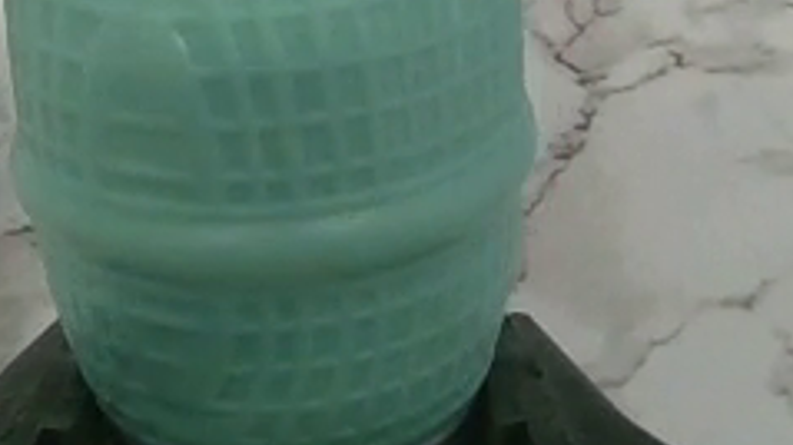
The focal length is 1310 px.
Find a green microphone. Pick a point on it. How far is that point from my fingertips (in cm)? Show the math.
Where the fingertips would meet: pixel (303, 342), depth ≈ 14.9 cm
Green microphone: pixel (263, 11), depth ≈ 8.5 cm
Ahead = object depth - fingertip depth = 8.5 - 14.9 = -6.4 cm
Right of the fingertips ≈ 0.0 cm
Down from the fingertips ≈ -3.0 cm
Total distance = √(ahead² + right² + down²) = √((-6.4)² + 0.0² + (-3.0)²) = 7.1 cm
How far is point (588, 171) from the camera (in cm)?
25.3
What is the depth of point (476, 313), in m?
0.10
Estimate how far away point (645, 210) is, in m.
0.25
